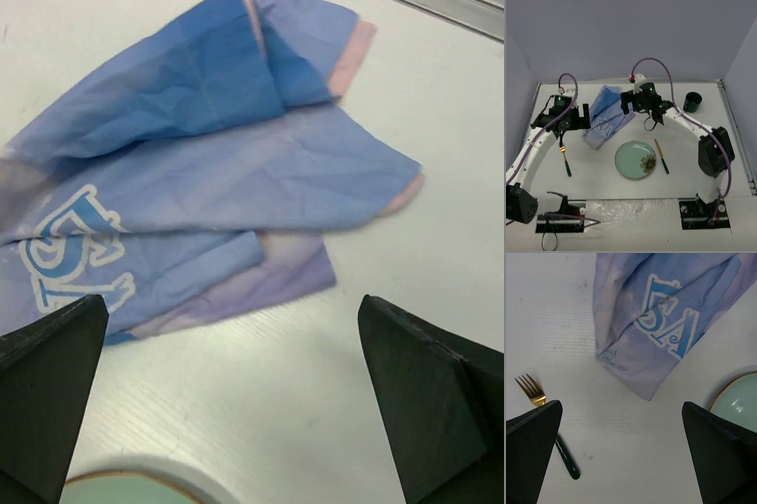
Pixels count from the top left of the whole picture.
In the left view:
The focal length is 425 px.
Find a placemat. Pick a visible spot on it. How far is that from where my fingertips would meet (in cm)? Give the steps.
Where the fingertips would meet: at (229, 303), depth: about 14.9 cm
Placemat: at (190, 171), depth: about 34.0 cm
Forward = object depth - fingertip depth = 34.0 - 14.9 = 19.1 cm
Right of the fingertips: about -3.1 cm
Down from the fingertips: about -7.9 cm
Straight-line distance = sqrt(forward^2 + right^2 + down^2) = sqrt(19.1^2 + (-3.1)^2 + (-7.9)^2) = 20.9 cm
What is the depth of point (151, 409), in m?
0.309
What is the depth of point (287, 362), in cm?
30.5
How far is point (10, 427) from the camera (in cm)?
8.8
